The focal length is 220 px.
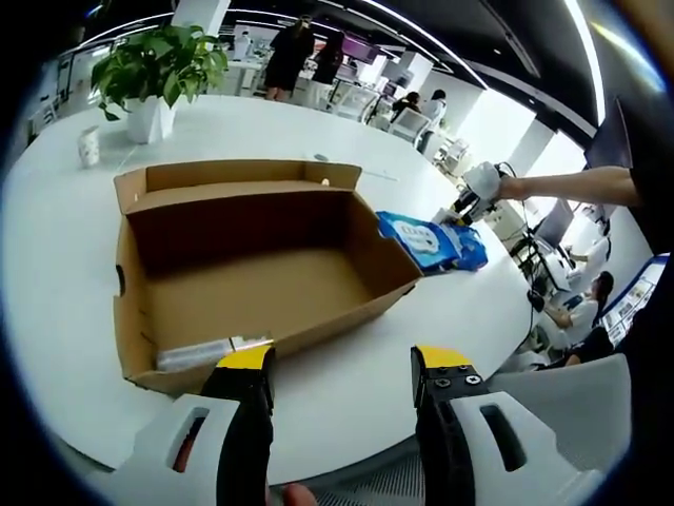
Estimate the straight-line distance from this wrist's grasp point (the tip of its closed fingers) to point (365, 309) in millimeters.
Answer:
82

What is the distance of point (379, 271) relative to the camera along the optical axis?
0.29m

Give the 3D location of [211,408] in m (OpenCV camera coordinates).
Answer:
(-0.045, 0.052, 0.050)

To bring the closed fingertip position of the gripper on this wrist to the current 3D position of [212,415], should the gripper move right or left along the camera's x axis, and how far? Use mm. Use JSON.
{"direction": "left", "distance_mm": 40}

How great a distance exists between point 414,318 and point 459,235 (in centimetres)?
24.3

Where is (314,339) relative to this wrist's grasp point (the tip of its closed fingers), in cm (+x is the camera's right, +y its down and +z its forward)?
(-2.8, 3.6, 7.8)

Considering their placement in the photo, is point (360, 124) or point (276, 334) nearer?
point (276, 334)

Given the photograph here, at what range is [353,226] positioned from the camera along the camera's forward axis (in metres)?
0.31

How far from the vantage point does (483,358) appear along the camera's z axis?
306 millimetres

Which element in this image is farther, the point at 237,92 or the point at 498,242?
the point at 237,92

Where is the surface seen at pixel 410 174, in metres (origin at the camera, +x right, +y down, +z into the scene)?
(0.233, -0.275, 0.742)

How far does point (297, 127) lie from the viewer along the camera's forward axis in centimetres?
66.4

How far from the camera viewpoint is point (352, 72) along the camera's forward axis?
8.700ft

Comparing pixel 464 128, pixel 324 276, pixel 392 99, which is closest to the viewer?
pixel 324 276

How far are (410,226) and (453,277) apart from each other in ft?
0.47

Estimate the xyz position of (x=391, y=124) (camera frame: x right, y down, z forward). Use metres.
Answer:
(0.622, -1.708, 2.627)

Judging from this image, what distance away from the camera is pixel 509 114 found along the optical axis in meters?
3.26

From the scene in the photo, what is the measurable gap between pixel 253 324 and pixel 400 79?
4.22 metres

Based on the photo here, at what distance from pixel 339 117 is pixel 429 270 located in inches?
37.03

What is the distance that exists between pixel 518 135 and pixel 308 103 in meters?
4.34

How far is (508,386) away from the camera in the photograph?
0.24m

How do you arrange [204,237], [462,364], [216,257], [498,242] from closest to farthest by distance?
[462,364]
[204,237]
[216,257]
[498,242]

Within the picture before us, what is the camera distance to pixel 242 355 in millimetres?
89

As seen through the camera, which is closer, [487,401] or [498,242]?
[487,401]

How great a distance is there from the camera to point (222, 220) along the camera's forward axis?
219mm

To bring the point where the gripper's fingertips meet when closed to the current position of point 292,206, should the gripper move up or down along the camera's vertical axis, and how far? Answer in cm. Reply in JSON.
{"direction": "up", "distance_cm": 10.6}

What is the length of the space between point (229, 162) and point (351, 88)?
2.62 meters
